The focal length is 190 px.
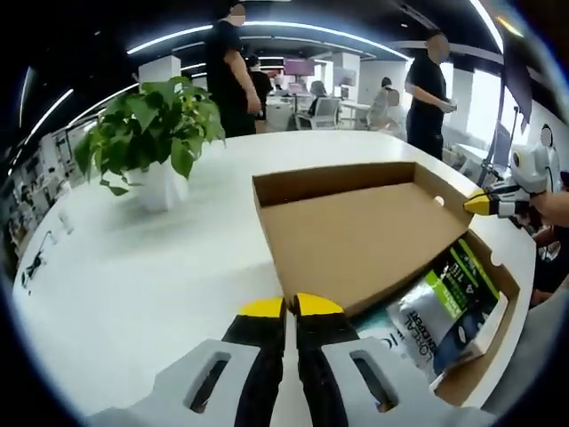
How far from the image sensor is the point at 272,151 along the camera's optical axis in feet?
2.19

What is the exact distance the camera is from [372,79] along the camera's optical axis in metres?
4.61

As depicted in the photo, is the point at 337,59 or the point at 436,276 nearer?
the point at 436,276

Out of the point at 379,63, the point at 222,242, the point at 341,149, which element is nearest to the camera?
the point at 222,242

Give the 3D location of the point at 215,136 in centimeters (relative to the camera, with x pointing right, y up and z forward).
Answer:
(-18.2, 18.3, 40.3)

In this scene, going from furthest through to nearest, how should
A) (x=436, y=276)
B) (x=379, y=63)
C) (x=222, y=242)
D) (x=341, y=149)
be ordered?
(x=379, y=63) → (x=341, y=149) → (x=222, y=242) → (x=436, y=276)

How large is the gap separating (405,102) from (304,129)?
3.95 m

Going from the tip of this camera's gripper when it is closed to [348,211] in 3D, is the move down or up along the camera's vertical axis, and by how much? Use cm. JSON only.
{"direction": "up", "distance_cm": 5.2}

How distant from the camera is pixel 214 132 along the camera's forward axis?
0.39 m

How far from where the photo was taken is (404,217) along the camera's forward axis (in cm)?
21.2

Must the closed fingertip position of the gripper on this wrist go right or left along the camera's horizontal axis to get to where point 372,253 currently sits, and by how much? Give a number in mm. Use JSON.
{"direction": "right", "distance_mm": 82}

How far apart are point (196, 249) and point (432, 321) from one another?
35.6 centimetres

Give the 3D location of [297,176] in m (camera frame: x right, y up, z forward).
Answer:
(0.007, 0.041, 0.215)

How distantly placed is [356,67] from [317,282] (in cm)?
692.6

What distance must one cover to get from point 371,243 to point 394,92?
3.45 meters

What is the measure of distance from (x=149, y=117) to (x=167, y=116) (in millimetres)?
73

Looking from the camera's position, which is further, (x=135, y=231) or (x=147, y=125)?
(x=135, y=231)

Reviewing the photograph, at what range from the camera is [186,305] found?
0.21 metres

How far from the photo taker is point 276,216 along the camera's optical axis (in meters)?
0.20

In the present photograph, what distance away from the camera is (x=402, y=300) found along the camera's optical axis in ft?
0.53

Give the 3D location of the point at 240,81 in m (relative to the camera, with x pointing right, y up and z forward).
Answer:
(-0.299, 0.774, 0.888)

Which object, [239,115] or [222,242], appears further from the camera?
[239,115]

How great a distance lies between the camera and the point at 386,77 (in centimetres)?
260.3

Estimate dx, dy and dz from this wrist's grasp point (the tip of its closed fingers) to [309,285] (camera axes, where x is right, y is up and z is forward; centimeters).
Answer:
(1.8, -0.9, 1.9)

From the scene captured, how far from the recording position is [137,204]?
1.321 feet

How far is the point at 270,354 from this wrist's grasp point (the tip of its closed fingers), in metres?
0.07

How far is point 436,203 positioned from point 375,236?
0.17 m
